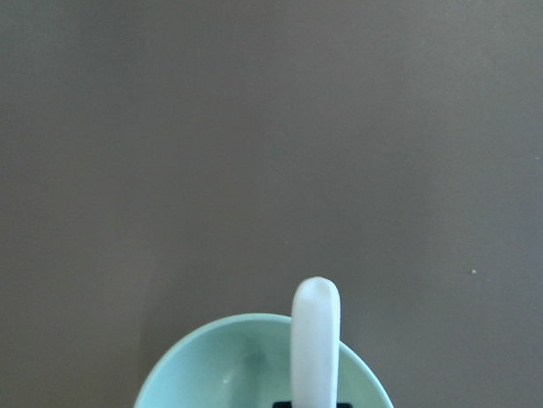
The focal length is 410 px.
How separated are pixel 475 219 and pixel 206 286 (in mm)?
170

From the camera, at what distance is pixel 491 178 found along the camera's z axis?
246 millimetres

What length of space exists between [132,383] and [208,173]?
0.464ft

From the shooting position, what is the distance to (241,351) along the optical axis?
238mm

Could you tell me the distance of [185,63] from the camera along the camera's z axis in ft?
0.916

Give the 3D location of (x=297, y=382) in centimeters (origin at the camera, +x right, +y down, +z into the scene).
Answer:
(0.9, 6.2, 14.3)

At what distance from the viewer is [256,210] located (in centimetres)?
26.2

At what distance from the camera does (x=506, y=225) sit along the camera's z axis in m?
0.243

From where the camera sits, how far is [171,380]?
218 millimetres

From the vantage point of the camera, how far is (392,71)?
261mm

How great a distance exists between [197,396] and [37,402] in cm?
11.9

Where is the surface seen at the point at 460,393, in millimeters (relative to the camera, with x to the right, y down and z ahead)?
(109, 110, 236)

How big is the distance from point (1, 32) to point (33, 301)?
0.645ft

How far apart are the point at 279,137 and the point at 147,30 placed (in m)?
0.121

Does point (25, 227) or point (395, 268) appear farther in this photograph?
point (25, 227)

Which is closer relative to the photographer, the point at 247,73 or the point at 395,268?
the point at 395,268

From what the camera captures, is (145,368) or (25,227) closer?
(145,368)

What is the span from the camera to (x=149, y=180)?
0.899ft

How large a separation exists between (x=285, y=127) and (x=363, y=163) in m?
0.055

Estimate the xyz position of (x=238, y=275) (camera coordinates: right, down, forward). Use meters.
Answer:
(-0.021, 0.045, 0.260)

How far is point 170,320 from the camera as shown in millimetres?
262
